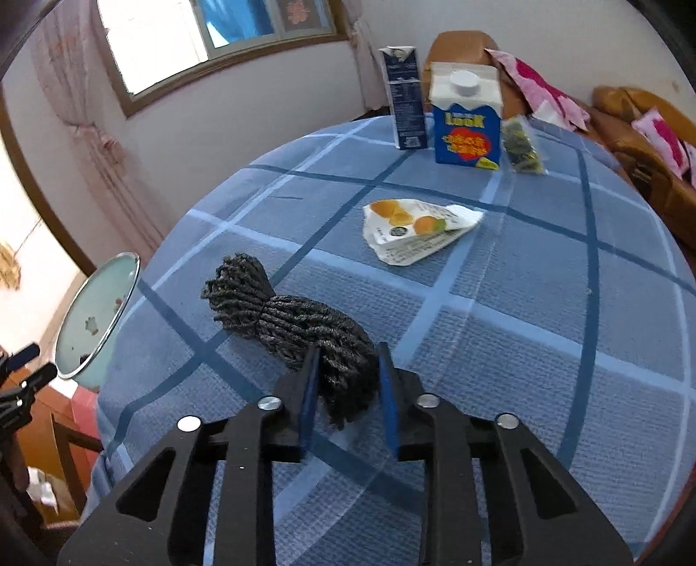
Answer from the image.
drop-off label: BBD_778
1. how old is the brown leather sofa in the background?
Can't tell the sofa's age from a photo.
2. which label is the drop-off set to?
BBD_778
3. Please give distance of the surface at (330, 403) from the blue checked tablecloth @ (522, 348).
approximately 104mm
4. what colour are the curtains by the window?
pale pink
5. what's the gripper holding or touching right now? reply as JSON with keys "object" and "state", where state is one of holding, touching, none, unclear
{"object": "dark grey bundle of cords or strands", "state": "unclear"}
